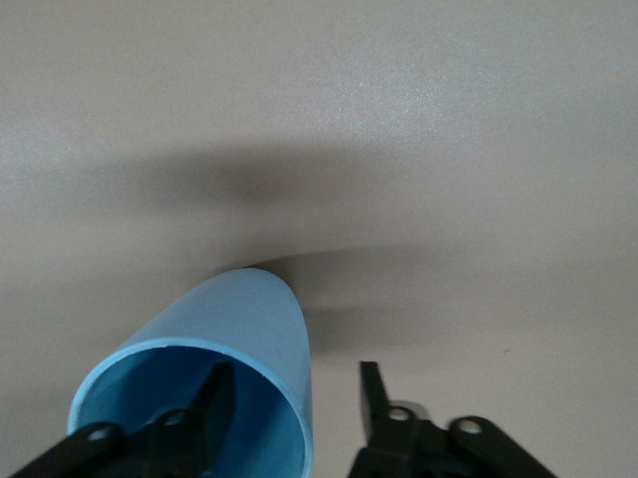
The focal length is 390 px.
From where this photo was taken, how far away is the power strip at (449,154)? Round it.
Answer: I'd need a view that shows the power strip, and this one doesn't.
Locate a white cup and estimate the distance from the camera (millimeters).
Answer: I can't spot any white cup.
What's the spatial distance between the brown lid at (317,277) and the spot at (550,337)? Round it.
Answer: No brown lid in view, so I can't say.
